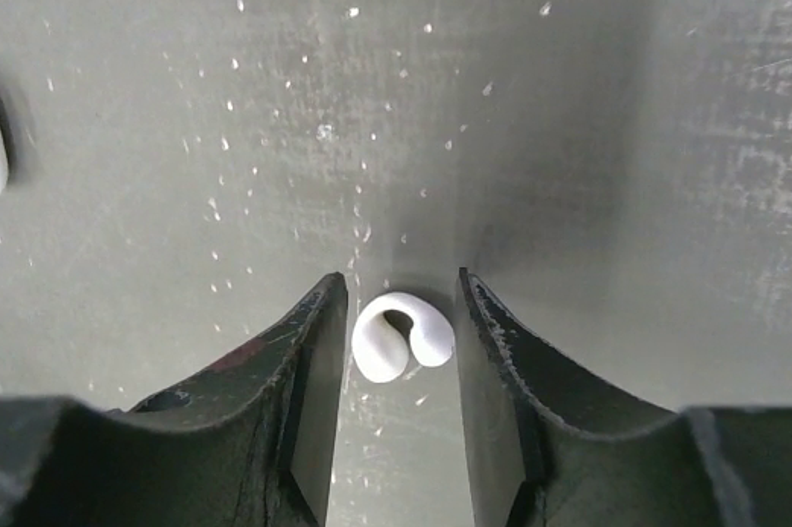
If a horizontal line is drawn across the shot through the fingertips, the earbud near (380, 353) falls below it.
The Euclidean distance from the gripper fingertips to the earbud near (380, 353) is 2.8 centimeters.
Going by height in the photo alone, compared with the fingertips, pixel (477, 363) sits lower.
